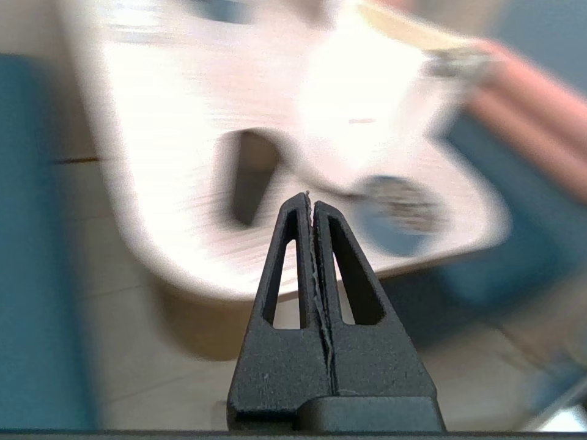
1. What is the depth value of the point at (x=567, y=156)?
(A) 1234 millimetres
(B) 652 millimetres
A
2. From the viewpoint of this shot, is the cup at pixel (x=250, y=178) under 300 millimetres away?
(A) Yes
(B) No
B
3. The point at (x=190, y=33) to the cup at pixel (x=250, y=178), how far?
(A) 291 millimetres
(B) 434 millimetres
(C) 649 millimetres
C
4. Find the depth of the point at (x=190, y=33).
(A) 1363 millimetres
(B) 676 millimetres
(C) 960 millimetres
C
5. Judge whether the point at (x=295, y=48) lies more than 800 millimetres away from the camera.
(A) Yes
(B) No
A
6. Of the point at (x=341, y=162) and the point at (x=559, y=240), which lies nearer to the camera?
(A) the point at (x=341, y=162)
(B) the point at (x=559, y=240)
A
7. How far into the scene is the point at (x=456, y=190), counting from the camera?
(A) 783 millimetres
(B) 405 millimetres
A
